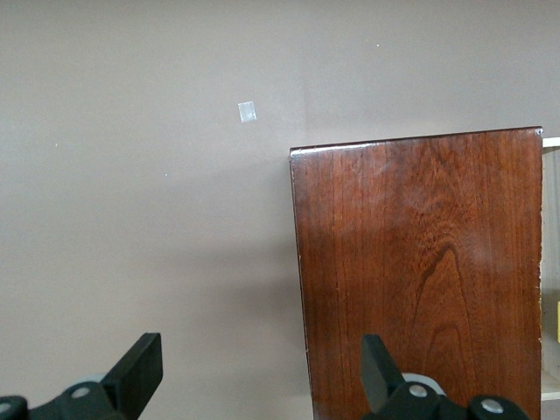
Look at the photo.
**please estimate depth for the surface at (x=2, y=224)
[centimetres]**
56.6 cm

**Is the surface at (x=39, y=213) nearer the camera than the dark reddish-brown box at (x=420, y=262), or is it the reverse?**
the dark reddish-brown box at (x=420, y=262)

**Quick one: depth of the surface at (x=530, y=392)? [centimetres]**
37.7 cm

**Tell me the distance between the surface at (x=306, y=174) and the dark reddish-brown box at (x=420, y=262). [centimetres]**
15.2 cm

